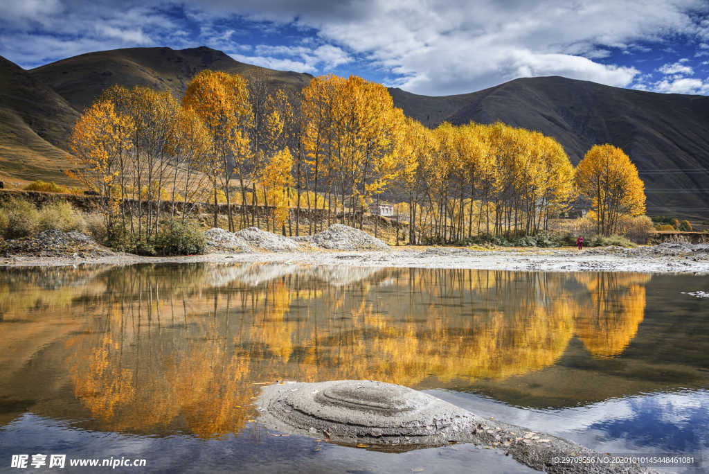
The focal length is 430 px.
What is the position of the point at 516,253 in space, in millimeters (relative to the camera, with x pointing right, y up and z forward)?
(11297, -1185, 29922)

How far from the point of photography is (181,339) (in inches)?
276

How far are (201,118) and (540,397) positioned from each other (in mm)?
31418

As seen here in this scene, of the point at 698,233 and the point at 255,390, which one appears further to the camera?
the point at 698,233

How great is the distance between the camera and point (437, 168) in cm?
3941

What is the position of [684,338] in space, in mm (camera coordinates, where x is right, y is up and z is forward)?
(5529, -1700, 7176)

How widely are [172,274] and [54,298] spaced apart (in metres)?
5.97

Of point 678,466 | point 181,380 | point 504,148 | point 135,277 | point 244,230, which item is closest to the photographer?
point 678,466

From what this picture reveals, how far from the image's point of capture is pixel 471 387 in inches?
194

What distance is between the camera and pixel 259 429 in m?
3.84

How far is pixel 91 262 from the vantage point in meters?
22.0

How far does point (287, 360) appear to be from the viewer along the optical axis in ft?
19.5

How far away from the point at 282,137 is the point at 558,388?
3438 centimetres

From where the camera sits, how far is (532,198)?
45.2 metres

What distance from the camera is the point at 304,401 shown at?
432cm

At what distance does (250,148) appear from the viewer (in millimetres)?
33562

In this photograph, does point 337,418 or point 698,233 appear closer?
point 337,418

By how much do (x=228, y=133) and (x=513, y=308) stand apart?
1068 inches

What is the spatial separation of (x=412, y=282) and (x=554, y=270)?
8.79 meters

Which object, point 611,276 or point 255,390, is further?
point 611,276

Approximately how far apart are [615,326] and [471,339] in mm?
3299

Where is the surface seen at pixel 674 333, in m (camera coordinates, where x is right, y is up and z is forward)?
(5.66, -1.71, 7.59)

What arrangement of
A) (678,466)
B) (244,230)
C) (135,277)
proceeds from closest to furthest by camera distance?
(678,466)
(135,277)
(244,230)
